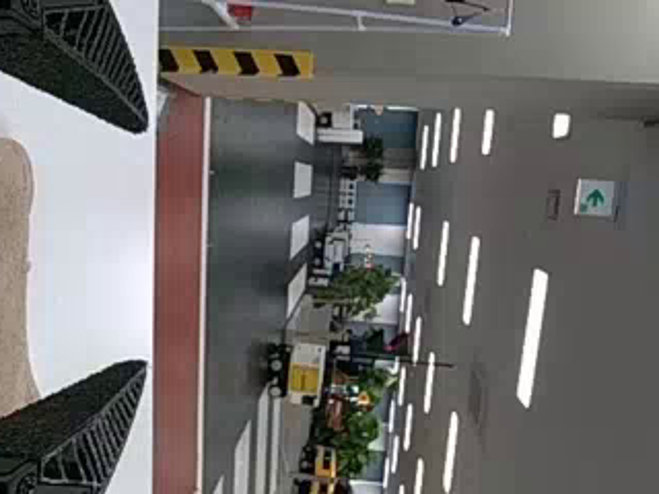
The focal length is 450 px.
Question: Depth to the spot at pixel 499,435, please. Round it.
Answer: Approximately 4.8 metres

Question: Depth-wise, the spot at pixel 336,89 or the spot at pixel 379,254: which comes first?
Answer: The spot at pixel 336,89

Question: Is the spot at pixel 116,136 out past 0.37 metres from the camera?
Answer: Yes

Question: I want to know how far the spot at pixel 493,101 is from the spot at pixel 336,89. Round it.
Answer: Approximately 0.8 metres

